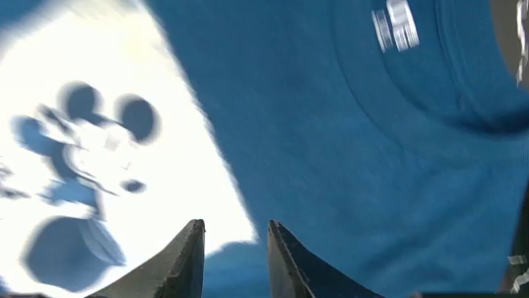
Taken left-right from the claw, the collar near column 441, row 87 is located twelve centimetres right.
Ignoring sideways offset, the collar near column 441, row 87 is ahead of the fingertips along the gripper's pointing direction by ten centimetres.
